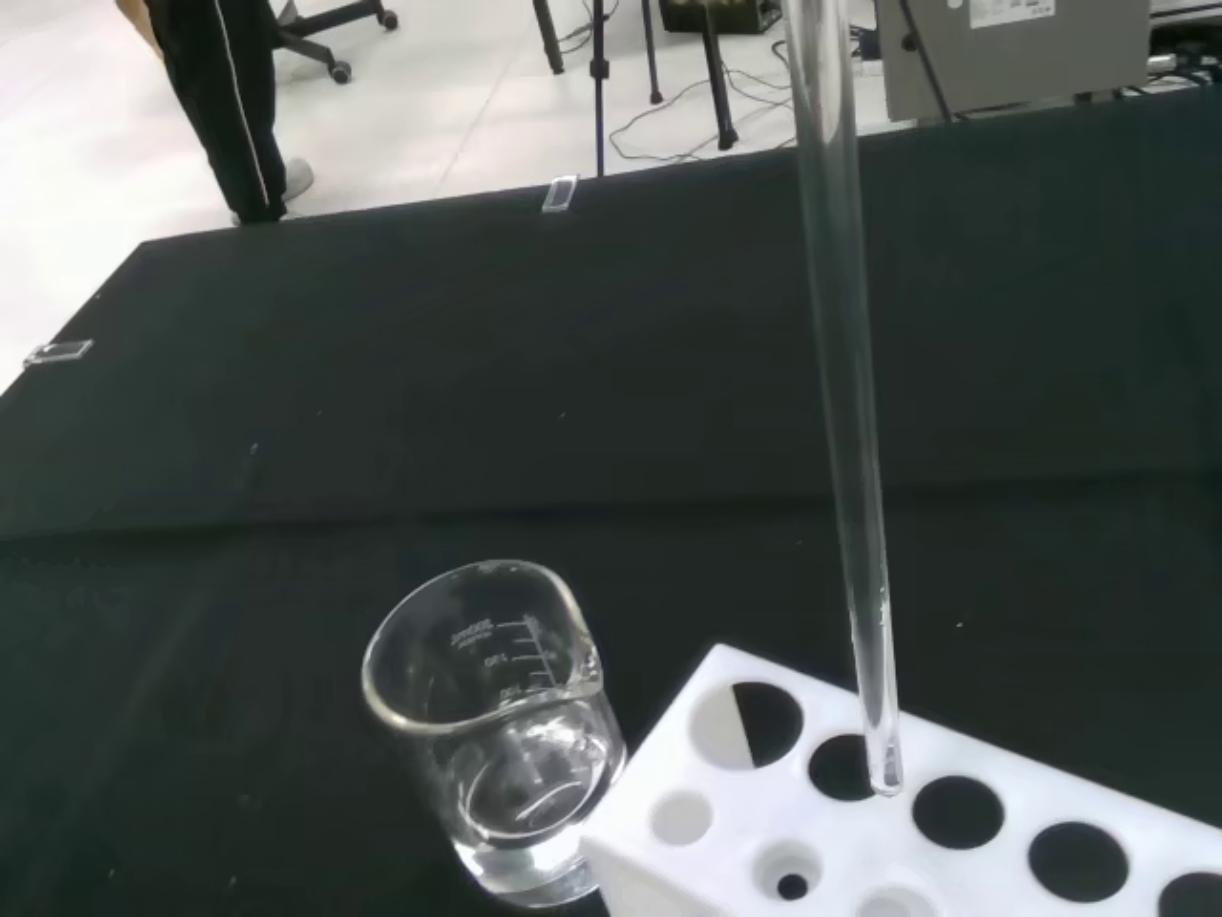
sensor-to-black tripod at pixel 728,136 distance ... 99 in.
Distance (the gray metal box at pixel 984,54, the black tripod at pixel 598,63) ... 28 in.
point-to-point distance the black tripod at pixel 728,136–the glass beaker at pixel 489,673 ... 89 in.
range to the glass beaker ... 16 in.
